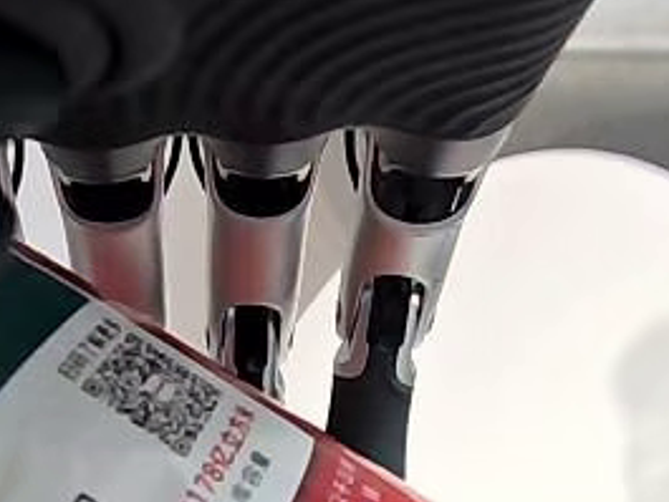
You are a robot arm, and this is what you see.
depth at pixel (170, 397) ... 9cm.
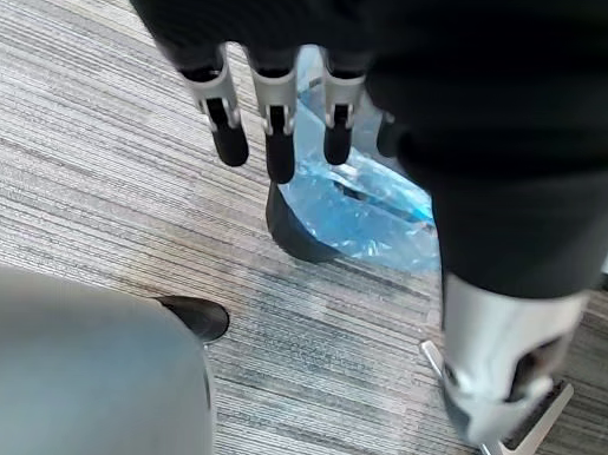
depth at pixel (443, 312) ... 7cm.
